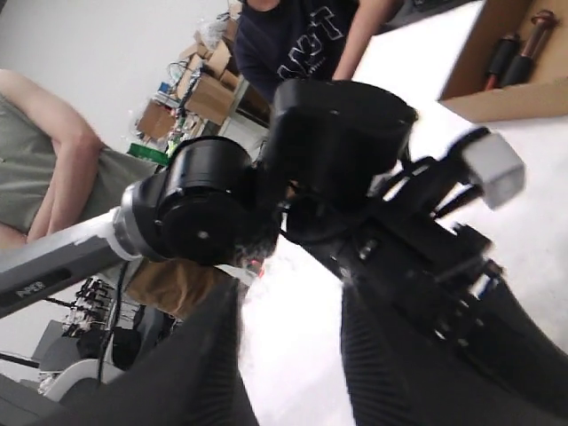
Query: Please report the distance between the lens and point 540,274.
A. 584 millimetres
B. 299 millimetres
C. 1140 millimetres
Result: B
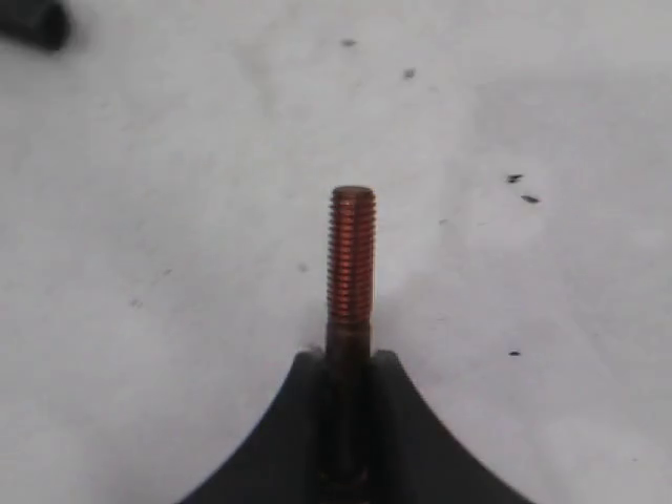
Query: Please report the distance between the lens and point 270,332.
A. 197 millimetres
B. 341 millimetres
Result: A
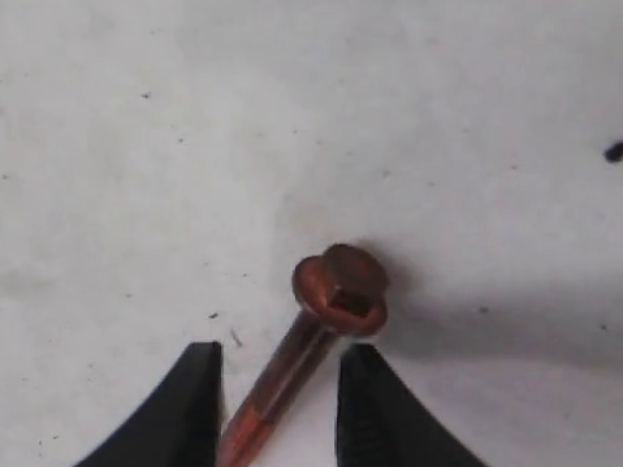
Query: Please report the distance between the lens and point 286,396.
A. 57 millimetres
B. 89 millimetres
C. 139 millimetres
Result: C
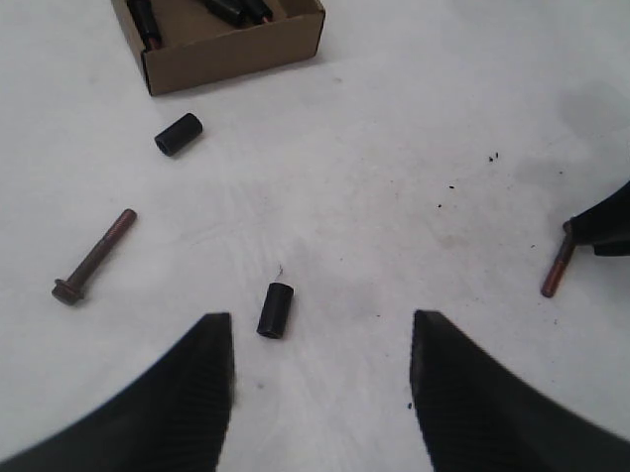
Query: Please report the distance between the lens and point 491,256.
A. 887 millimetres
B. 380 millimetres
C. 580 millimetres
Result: B
